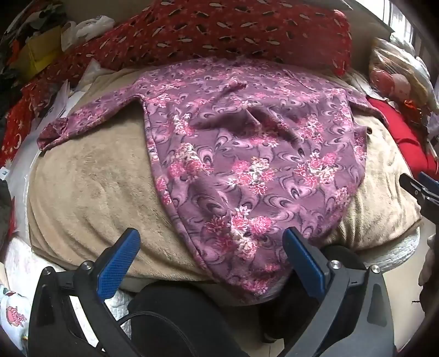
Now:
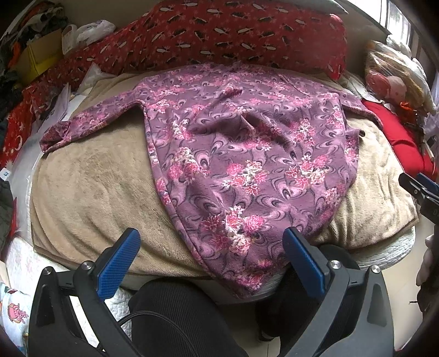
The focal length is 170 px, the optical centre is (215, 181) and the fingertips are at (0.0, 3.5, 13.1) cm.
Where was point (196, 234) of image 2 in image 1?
[198, 237]
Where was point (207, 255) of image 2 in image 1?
[211, 259]
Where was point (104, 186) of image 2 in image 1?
[101, 185]
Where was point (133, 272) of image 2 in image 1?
[132, 275]
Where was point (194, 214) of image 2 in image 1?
[196, 215]
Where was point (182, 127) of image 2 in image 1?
[184, 122]
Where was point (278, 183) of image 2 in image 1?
[287, 182]
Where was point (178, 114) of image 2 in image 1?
[179, 108]
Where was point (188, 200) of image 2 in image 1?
[190, 200]
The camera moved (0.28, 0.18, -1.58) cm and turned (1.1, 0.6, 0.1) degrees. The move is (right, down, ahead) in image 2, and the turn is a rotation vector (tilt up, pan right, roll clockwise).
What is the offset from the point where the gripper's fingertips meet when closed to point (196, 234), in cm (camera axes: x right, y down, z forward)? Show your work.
Same point in image 1: (198, 237)
Lens distortion: small
With the camera's turn undone = (198, 237) rotated by (-1.1, -0.6, -0.1) degrees = (196, 241)
Shift in y = 241 - 234 = 7 px, too small to triangulate
Estimated depth ≈ 18.3 cm
Right of the camera ≈ -2.2 cm
Down from the camera ≈ 6.1 cm
Offset = (right, down, depth) - fingertips = (-2.2, 6.1, 18.3) - (0.0, 3.5, 13.1) = (-2.2, 2.6, 5.2) cm
Between the fingers? no
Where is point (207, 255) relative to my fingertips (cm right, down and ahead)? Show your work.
Same point in image 1: (211, 259)
Lens distortion: small
With the camera's turn undone = (211, 259) rotated by (-1.1, -0.6, -0.1) degrees = (209, 263)
Shift in y = 263 - 255 = 8 px, too small to triangulate
Estimated depth ≈ 17.3 cm
Right of the camera ≈ -0.9 cm
Down from the camera ≈ 8.1 cm
Offset = (right, down, depth) - fingertips = (-0.9, 8.1, 17.3) - (0.0, 3.5, 13.1) = (-0.9, 4.6, 4.2) cm
Between the fingers? no
